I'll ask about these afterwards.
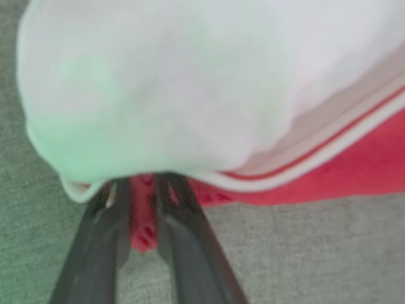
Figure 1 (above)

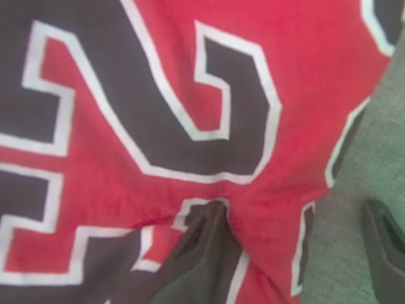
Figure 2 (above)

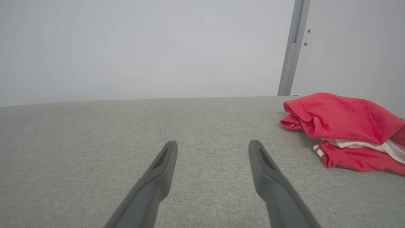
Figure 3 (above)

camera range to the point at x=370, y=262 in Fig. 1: 14.9 centimetres
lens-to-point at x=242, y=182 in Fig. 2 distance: 9.6 centimetres
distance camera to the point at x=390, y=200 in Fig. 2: 8.4 centimetres
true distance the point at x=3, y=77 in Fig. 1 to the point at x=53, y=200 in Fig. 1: 4.0 centimetres
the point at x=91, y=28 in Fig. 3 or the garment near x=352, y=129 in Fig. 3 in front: The garment near x=352, y=129 in Fig. 3
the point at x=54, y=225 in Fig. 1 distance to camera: 10.6 centimetres
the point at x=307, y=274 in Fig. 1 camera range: 14.2 centimetres
